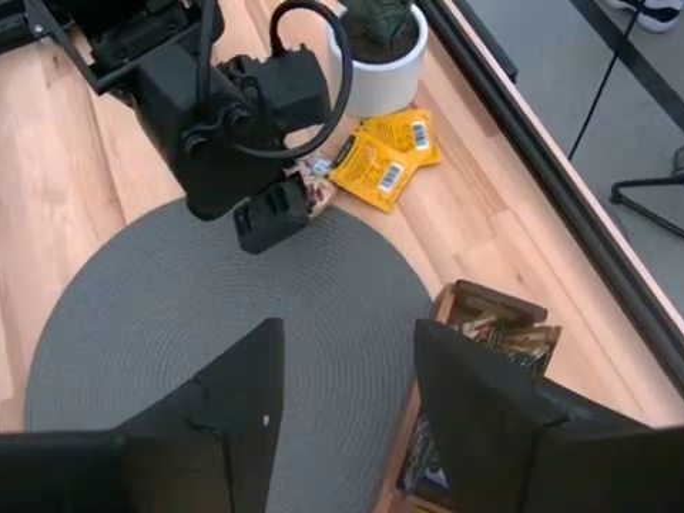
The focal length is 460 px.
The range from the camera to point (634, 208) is 134.6 cm.
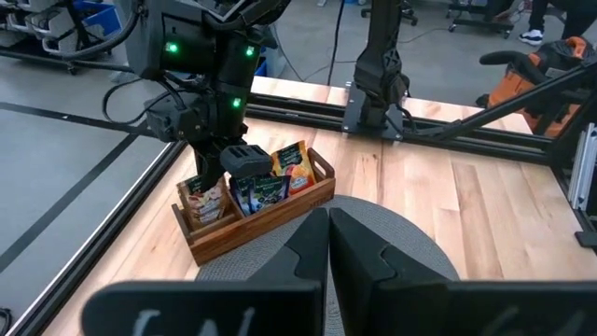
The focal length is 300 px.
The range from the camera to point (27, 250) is 134.7 cm.
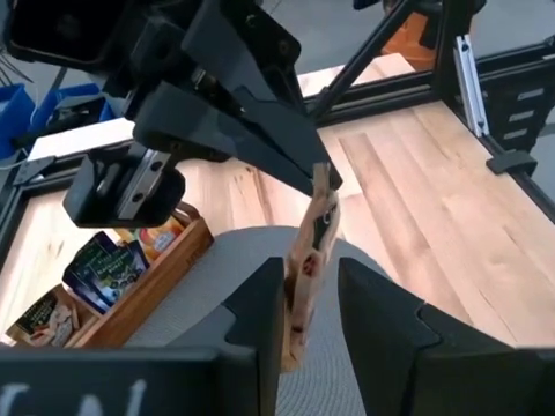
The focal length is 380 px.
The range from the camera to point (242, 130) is 14.5 cm.
